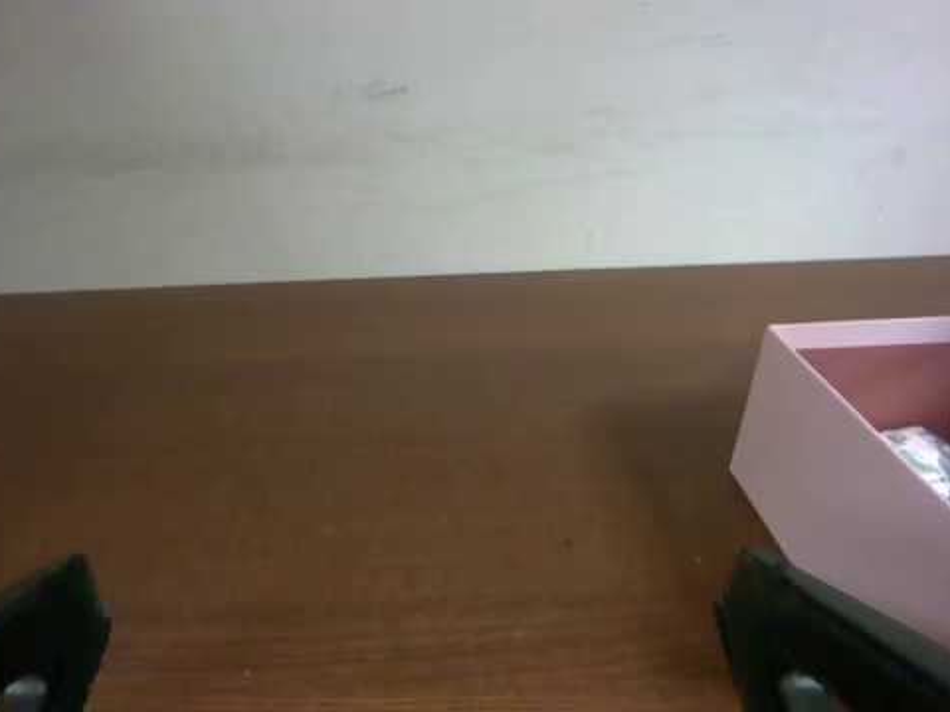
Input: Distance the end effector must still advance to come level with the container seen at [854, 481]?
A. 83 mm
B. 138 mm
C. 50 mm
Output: B
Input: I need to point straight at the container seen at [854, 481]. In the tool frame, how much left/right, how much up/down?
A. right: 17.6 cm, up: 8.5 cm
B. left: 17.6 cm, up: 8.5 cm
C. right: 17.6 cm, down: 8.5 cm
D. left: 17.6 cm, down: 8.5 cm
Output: C
